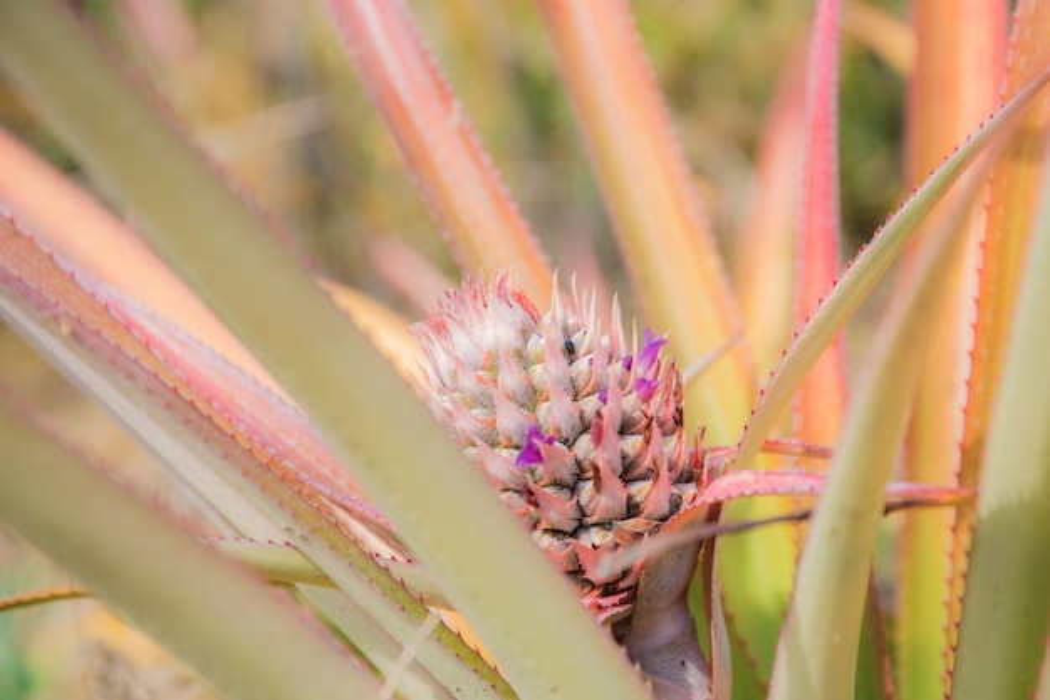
Estimate the camera's range to the pineapple. I need it in mm. Roughly is fine. Answer in a sentence.
Answer:
The range from the camera to the pineapple is 406 millimeters.
